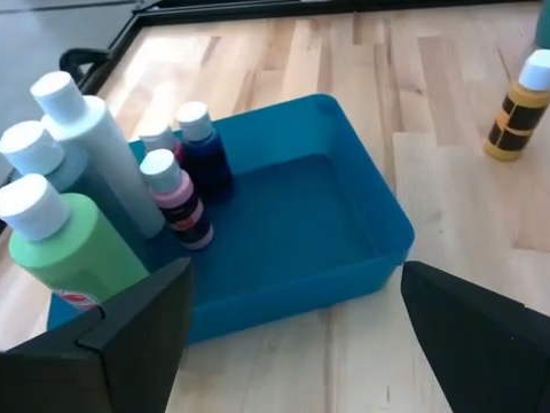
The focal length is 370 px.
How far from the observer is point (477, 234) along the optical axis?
0.32 m

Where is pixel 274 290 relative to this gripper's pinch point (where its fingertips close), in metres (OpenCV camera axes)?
(-0.008, 0.035, 0.131)

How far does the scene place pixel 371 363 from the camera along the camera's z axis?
0.26 metres

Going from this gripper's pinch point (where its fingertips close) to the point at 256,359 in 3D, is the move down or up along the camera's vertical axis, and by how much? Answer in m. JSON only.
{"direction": "down", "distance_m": 0.094}

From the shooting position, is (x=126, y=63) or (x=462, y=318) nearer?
(x=462, y=318)

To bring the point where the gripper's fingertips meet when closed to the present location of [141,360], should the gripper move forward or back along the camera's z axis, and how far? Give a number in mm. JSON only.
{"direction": "back", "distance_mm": 38}

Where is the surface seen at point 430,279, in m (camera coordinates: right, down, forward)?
(0.038, 0.018, 0.092)

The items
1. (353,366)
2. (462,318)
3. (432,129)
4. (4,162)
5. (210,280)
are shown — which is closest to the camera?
(462,318)

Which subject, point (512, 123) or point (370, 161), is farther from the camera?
point (512, 123)

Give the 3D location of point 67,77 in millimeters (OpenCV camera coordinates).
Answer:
(-140, -87, 245)

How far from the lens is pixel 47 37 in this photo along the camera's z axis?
2.67 m

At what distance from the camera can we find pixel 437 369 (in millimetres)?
91

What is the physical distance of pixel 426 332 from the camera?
0.09m

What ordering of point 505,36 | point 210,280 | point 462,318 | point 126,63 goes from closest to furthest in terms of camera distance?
point 462,318, point 210,280, point 505,36, point 126,63

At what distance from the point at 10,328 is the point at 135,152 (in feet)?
0.62

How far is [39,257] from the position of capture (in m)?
0.18

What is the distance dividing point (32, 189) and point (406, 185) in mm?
306

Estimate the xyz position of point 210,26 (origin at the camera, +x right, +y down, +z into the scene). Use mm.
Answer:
(-108, -297, 612)

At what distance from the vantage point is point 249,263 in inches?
12.83

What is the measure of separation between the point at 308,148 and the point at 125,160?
0.610 ft

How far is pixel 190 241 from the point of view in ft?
1.07

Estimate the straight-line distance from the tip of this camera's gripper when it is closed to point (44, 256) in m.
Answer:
0.14

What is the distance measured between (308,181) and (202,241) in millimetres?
123

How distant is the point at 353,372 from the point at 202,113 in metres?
0.23

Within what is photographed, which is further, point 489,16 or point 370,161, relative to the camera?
point 489,16

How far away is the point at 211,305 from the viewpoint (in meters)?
0.23
